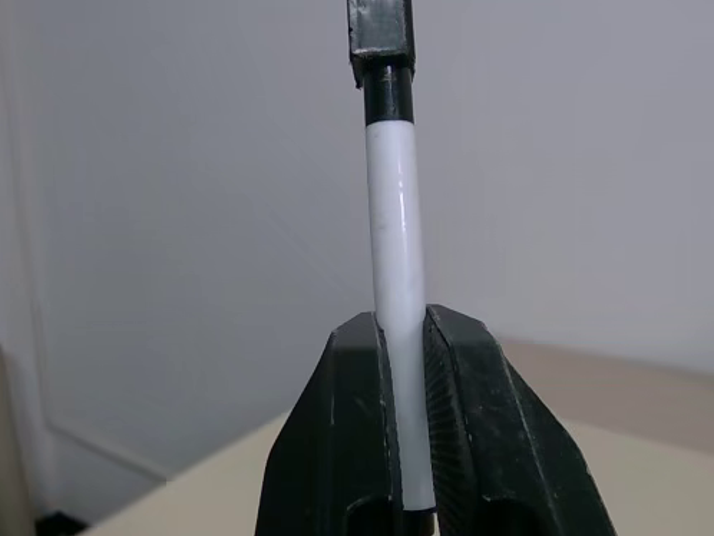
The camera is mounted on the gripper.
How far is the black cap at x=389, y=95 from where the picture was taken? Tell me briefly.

Looking through the camera, the black cap at x=389, y=95 is about 4.0 inches away.

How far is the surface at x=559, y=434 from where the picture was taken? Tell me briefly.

Looking through the camera, the surface at x=559, y=434 is about 2.6 inches away.

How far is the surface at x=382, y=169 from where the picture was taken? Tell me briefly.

Looking through the camera, the surface at x=382, y=169 is about 3.9 inches away.

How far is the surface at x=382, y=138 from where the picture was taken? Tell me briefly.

Looking through the camera, the surface at x=382, y=138 is about 4.0 inches away.

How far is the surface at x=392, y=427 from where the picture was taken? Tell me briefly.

Looking through the camera, the surface at x=392, y=427 is about 2.6 inches away.

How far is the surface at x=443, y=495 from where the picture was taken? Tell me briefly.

Looking through the camera, the surface at x=443, y=495 is about 2.7 inches away.

